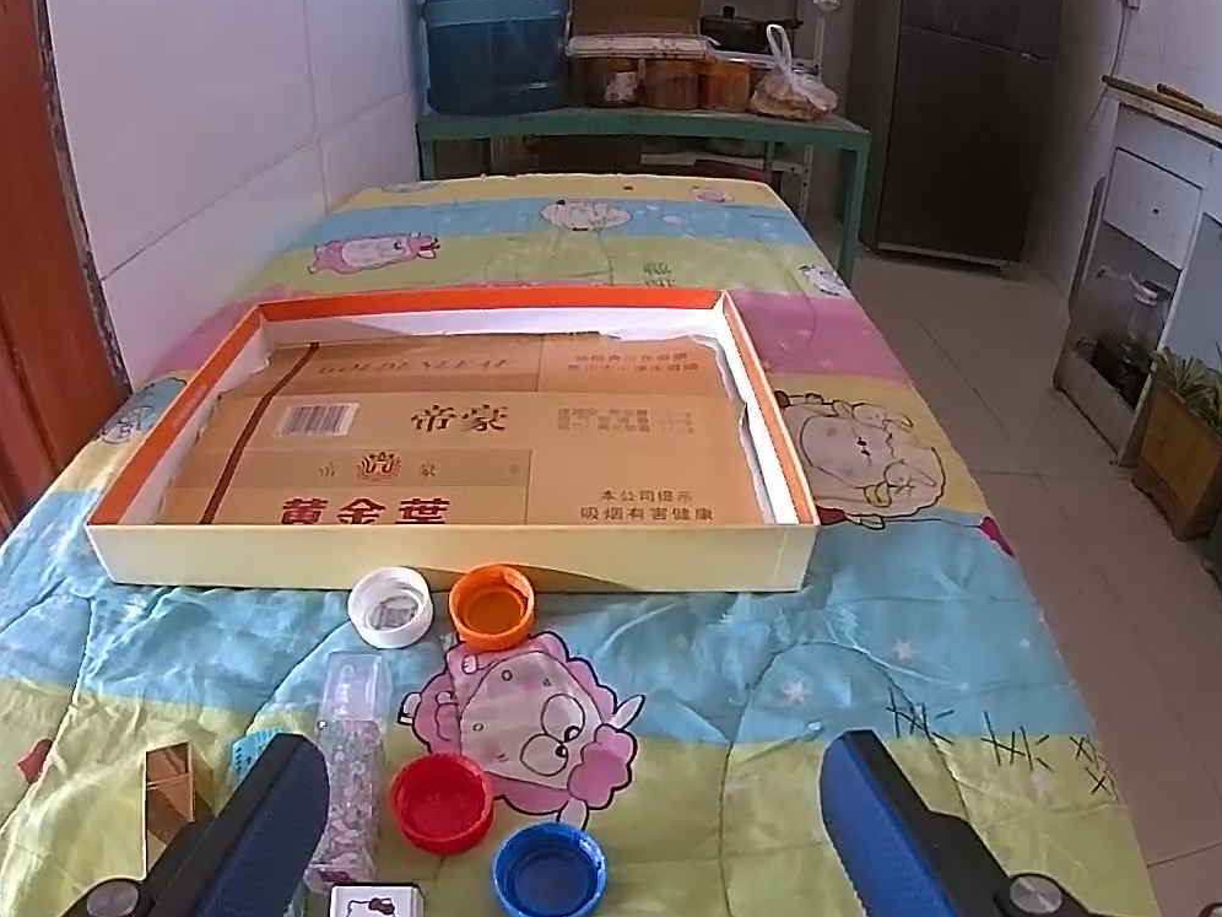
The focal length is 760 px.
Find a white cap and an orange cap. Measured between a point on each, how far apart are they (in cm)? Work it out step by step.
White cap: at (391, 607), depth ~ 27.9 cm
Orange cap: at (491, 603), depth ~ 28.2 cm
Difference across the image ~ 3.8 cm
Depth difference = 28.2 - 27.9 = 0.3 cm
Total distance = sqrt(difference across the image**2 + depth difference**2) = sqrt(3.8**2 + 0.3**2) = 3.8 cm
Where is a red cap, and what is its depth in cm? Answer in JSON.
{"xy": [444, 799], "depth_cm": 22.2}
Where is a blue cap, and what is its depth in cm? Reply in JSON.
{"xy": [547, 875], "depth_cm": 20.0}
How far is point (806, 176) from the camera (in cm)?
216.9
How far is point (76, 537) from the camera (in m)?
0.315
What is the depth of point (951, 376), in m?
1.557
